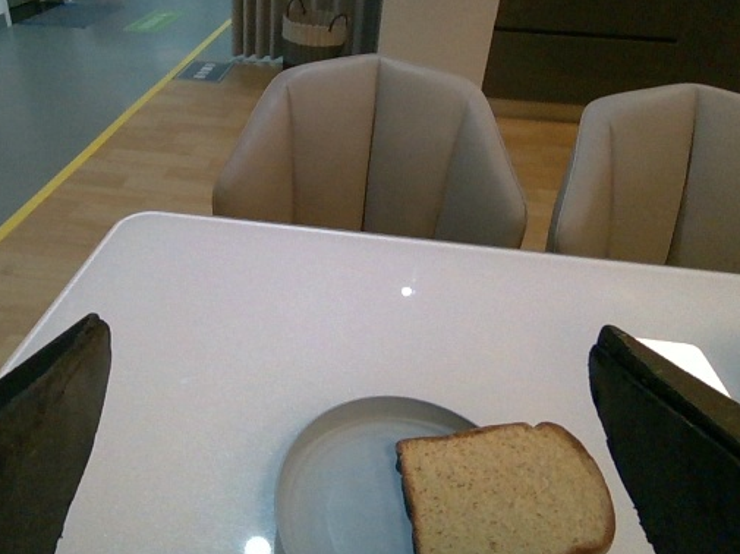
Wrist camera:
| the bread at (515, 490) offset from the jaw tips along pointing direction | 20 centimetres |
| lateral correction for the bread at (515, 490) | right |
| gripper tip distance to the plate at (339, 493) | 40 centimetres |
| TCP vertical move in camera frame for the bread at (515, 490) | down |
